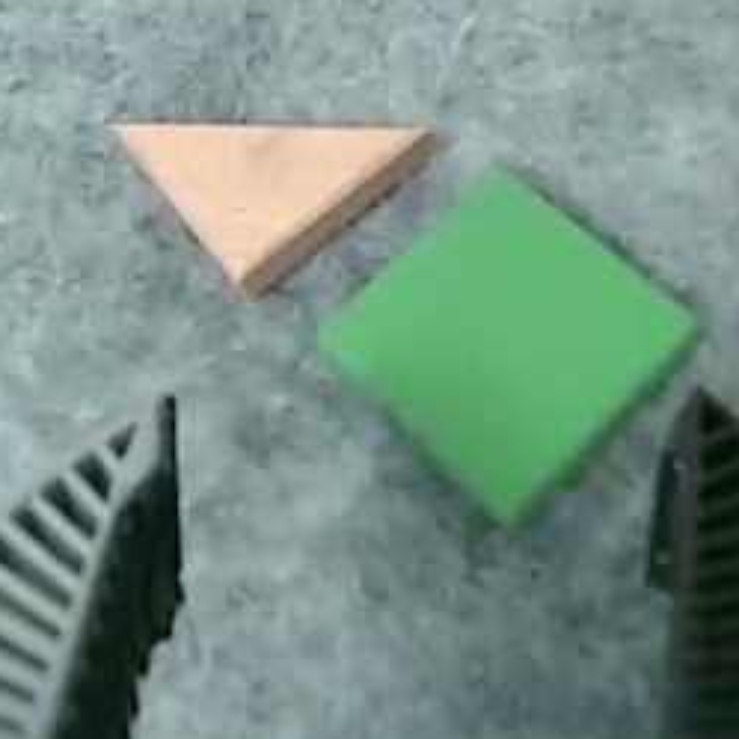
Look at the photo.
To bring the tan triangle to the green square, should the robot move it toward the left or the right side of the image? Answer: Right
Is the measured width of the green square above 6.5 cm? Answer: No
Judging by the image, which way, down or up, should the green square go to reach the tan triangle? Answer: Up
